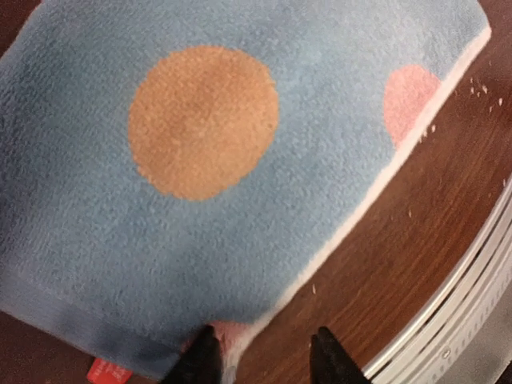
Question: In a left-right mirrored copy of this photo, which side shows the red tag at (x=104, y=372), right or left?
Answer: right

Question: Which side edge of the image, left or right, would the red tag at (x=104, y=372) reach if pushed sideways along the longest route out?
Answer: right

